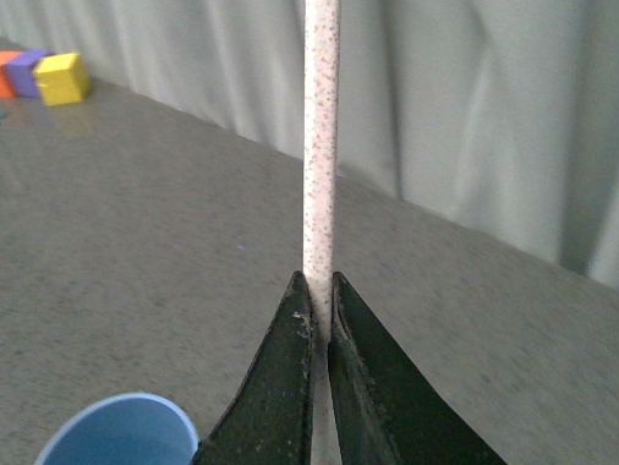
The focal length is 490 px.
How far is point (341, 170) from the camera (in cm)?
54.4
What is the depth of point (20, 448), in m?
0.344
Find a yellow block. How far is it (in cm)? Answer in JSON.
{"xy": [61, 76], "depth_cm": 78.7}
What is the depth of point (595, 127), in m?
0.360
